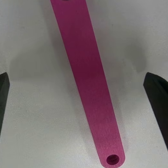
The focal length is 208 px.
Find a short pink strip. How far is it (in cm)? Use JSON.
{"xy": [86, 70], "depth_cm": 12.4}
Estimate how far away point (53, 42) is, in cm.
12.3
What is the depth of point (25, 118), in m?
0.141
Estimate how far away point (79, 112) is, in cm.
14.0
